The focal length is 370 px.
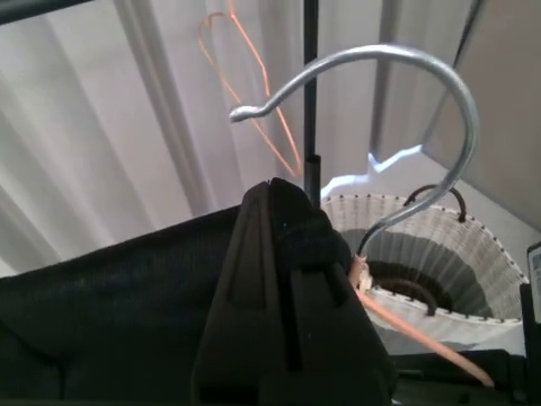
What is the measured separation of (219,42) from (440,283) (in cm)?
94.8

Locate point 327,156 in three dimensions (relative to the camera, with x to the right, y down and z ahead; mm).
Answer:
(202, -168, 1346)

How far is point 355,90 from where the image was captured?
1.235 m

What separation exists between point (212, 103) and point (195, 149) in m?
0.158

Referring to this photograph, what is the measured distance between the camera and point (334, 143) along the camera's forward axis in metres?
1.326

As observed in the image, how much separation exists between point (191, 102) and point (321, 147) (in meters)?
0.509

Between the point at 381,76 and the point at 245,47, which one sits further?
the point at 381,76

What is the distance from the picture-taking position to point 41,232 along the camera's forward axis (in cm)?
104.6

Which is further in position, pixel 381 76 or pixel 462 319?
pixel 381 76

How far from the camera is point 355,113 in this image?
129.8 cm

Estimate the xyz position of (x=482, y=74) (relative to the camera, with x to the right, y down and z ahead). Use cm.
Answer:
(80.4, -48.7, 145.2)

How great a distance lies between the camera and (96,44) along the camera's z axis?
0.809 metres

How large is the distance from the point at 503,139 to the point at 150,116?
51.56 inches

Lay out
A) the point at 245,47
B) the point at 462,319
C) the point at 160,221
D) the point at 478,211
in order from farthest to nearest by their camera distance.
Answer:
1. the point at 478,211
2. the point at 160,221
3. the point at 245,47
4. the point at 462,319

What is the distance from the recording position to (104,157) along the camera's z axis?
38.98 inches

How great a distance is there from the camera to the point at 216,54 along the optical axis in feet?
3.122

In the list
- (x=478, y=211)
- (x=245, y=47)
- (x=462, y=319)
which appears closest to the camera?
(x=462, y=319)

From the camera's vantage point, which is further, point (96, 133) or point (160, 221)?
point (160, 221)

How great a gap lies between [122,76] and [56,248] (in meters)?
0.600

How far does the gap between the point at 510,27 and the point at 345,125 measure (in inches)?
25.55

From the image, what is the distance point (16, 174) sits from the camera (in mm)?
914

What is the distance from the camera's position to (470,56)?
1.469 m

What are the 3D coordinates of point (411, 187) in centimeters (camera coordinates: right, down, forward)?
(62.1, -6.6, 167.2)
